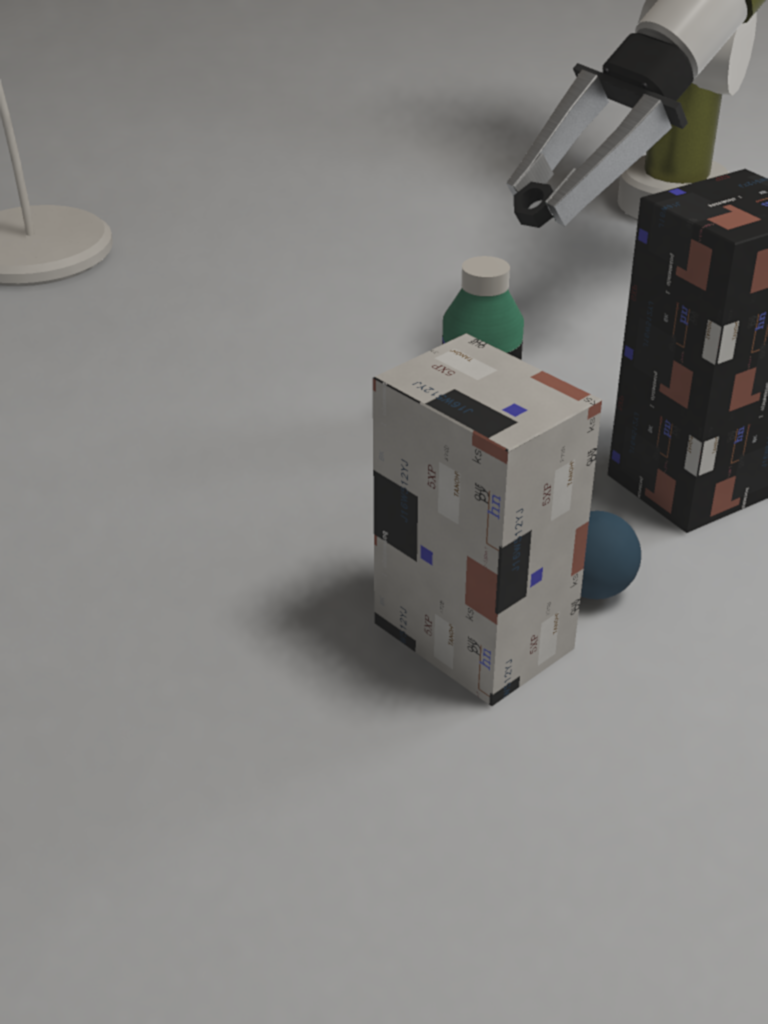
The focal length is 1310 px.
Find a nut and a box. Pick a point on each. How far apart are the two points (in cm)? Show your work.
Nut: pixel (529, 197), depth ≈ 87.3 cm
Box: pixel (696, 353), depth ≈ 73.2 cm
Gap across the image ≈ 14.4 cm
Depth gap = 87.3 − 73.2 = 14.1 cm
Distance = √(gap across the image² + depth gap²) = √(14.4² + 14.1²) = 20.2 cm
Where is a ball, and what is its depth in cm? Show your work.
Pixel: (609, 556)
Edges: (608, 597), (617, 516)
Span in pixels = √((617 − 608)² + (597 − 516)²) = 81 px
Actual span ≈ 4.5 cm
Depth = focal length × actual span / span in pixels = 1310 × 4.5 / 81 = 72.8 cm
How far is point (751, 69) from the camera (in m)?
1.517
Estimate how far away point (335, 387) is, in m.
0.933
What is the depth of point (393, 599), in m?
0.700
